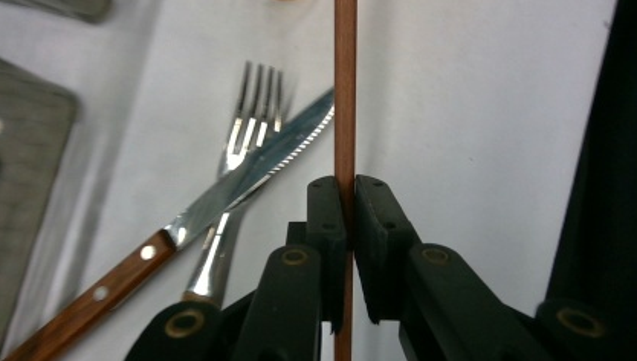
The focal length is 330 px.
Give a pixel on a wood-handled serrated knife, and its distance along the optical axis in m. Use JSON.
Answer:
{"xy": [246, 176], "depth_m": 0.151}

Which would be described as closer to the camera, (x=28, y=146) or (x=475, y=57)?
(x=28, y=146)

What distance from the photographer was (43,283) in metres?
0.155

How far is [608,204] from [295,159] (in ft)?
0.544

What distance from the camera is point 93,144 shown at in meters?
0.160

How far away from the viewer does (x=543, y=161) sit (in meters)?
0.156

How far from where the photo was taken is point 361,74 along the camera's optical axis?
16.1 cm

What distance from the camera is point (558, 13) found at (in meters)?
0.161

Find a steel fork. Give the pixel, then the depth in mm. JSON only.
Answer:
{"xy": [254, 112], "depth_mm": 160}

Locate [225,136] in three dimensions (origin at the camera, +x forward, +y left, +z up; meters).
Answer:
(0.160, 0.045, 0.021)

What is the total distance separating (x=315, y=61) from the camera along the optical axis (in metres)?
0.162

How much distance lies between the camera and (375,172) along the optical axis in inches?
6.18

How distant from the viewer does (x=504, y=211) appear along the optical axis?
0.155 metres

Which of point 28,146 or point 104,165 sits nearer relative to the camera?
point 28,146

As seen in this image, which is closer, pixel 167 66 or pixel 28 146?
pixel 28 146

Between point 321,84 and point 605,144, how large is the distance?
150 millimetres

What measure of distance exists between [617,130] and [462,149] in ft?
0.291

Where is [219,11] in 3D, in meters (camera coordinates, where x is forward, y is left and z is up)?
(0.165, 0.050, 0.084)

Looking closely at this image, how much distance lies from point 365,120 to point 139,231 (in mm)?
120
